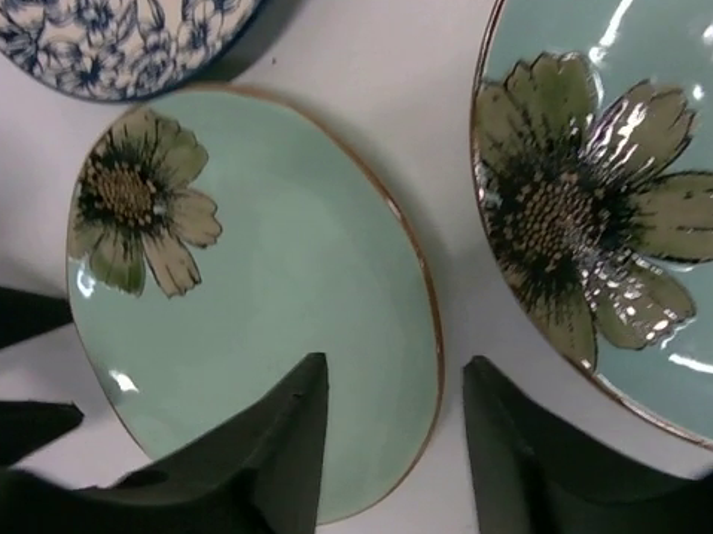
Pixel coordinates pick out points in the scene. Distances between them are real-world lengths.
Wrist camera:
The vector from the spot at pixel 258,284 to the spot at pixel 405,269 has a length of 7.3 cm.
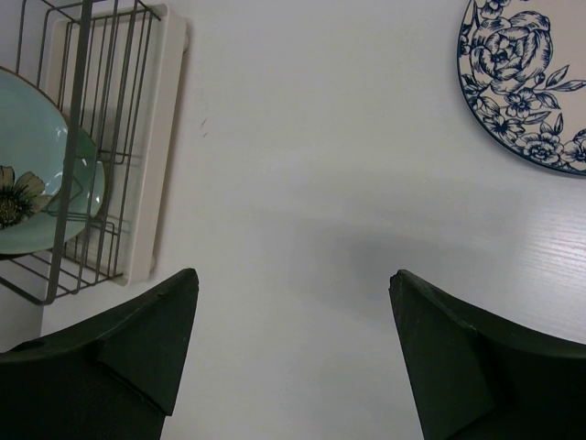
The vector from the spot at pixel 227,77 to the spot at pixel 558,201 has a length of 38.6 cm.
